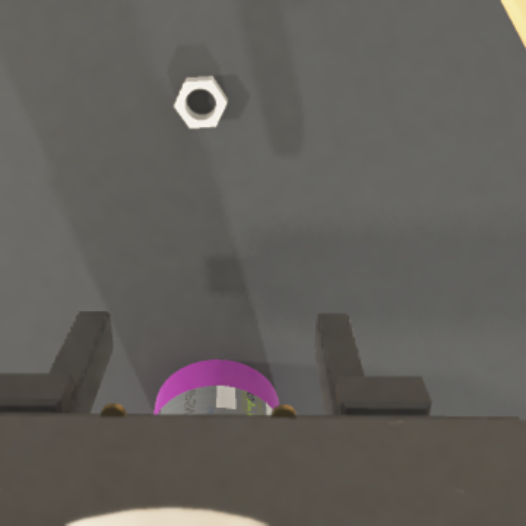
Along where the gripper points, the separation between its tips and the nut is 2.8 cm.
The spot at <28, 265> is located 7.0 cm from the end effector's fingertips.
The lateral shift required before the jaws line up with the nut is 0.5 cm to the left.
